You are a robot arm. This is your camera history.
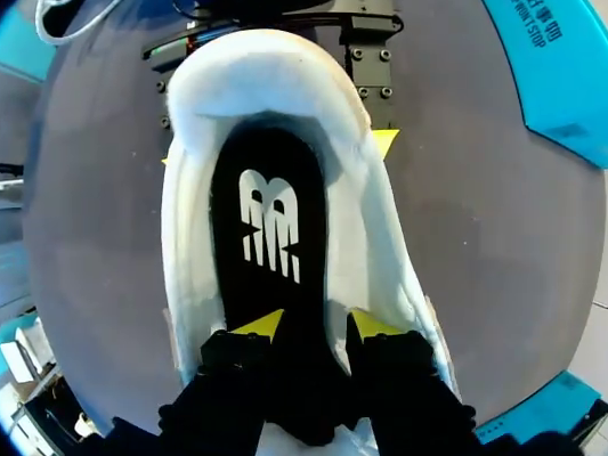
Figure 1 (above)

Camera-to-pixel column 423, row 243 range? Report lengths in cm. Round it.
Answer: 16
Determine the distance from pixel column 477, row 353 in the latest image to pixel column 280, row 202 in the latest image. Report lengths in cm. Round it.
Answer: 24
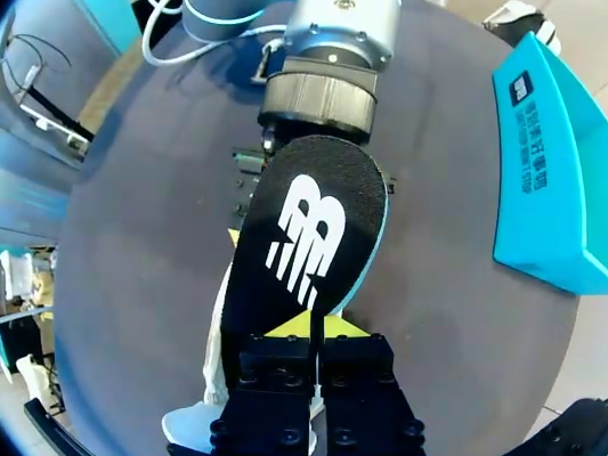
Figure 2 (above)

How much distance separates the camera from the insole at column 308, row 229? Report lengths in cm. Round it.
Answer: 11
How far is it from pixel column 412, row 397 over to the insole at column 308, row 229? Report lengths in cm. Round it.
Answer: 26
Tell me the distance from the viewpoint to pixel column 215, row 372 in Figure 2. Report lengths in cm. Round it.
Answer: 12
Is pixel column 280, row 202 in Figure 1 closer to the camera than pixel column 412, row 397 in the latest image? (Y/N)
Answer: Y.
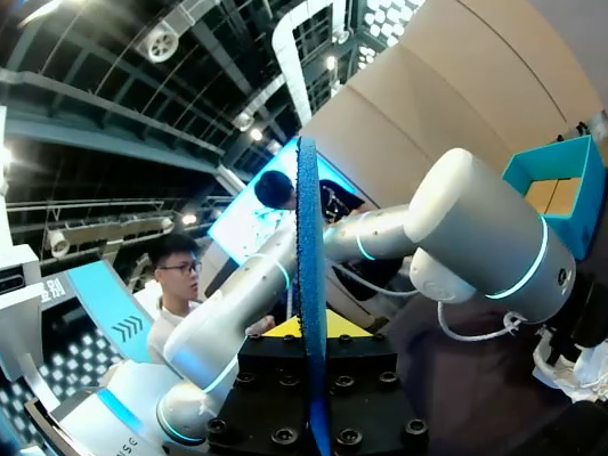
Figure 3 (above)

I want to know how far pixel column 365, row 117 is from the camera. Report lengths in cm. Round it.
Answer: 187
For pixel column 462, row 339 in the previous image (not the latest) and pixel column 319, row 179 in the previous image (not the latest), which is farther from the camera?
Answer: pixel column 462, row 339 in the previous image (not the latest)
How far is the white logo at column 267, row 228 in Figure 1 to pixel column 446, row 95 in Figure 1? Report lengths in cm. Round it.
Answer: 18
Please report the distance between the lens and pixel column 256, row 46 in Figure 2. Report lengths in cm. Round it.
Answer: 29
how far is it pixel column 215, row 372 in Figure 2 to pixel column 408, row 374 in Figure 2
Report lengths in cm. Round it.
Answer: 22
